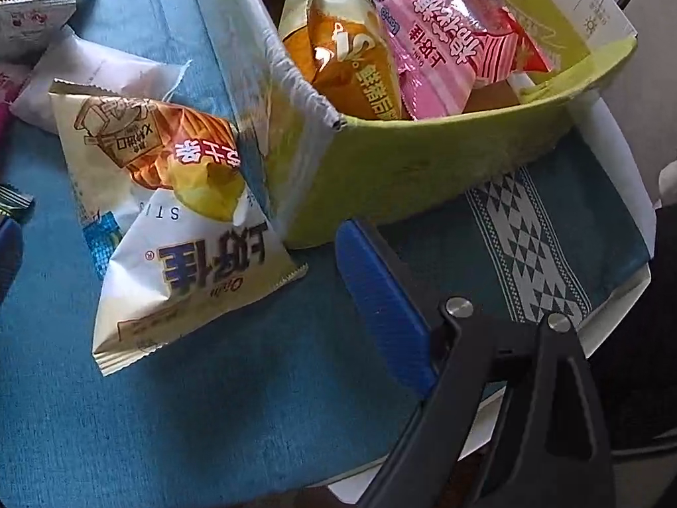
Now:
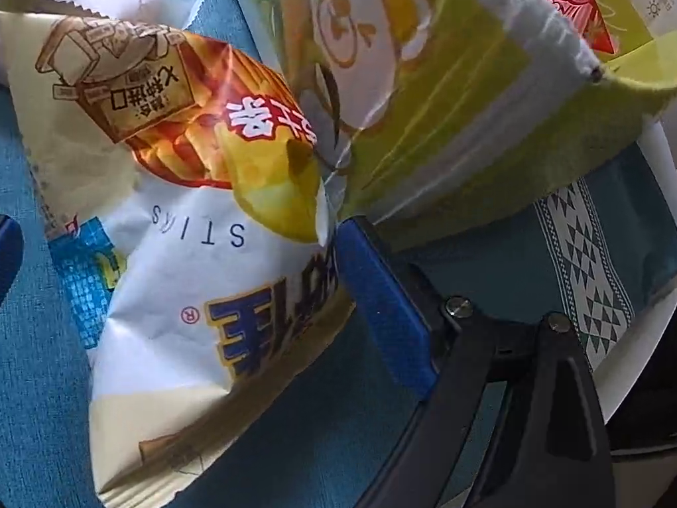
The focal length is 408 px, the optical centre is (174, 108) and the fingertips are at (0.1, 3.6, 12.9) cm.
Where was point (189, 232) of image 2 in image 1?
[150, 212]
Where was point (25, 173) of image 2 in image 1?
[68, 187]
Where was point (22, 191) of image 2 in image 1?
[64, 205]
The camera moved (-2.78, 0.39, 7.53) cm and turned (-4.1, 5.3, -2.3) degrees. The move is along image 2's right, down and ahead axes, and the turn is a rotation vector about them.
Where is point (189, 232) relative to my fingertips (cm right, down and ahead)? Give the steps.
In image 1: (150, 212)
Lens distortion: small
With the camera's turn undone = (150, 212) rotated by (4.1, -5.3, 2.3) degrees = (109, 181)
Parallax in x = 109 − 189 = -80 px
Pixels from centre = 109 − 174 = -65 px
Depth = (focal length × move right − pixels from centre × move ahead) ÷ parallax = (408 × (-2.78) − (-65) × 7.53) ÷ (-80) = (-1134.24 − (-489.45)) ÷ (-80) = -644.79 ÷ (-80) = 8.1 cm
Right of the camera = (x − centre x) × depth ÷ focal length = (189 − 174) × 8.1 ÷ 408 = 0.3 cm
Down from the camera = (y − centre y) × depth ÷ focal length = (232 − 108) × 8.1 ÷ 408 = 2.5 cm
From the fingertips = (right, down, depth) − fingertips = (0.3, 2.5, 8.1) − (0.1, 3.6, 12.9) = (0.2, -1.1, -4.8) cm
Between the fingers? no
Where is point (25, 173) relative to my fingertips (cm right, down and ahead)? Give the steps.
In image 1: (68, 187)
Lens distortion: too large to triangulate
Depth ≈ 16.5 cm
Right of the camera ≈ -6.4 cm
Down from the camera ≈ 2.8 cm
From the fingertips = (right, down, depth) − fingertips = (-6.4, 2.8, 16.5) − (0.1, 3.6, 12.9) = (-6.5, -0.8, 3.6) cm
Between the fingers? no
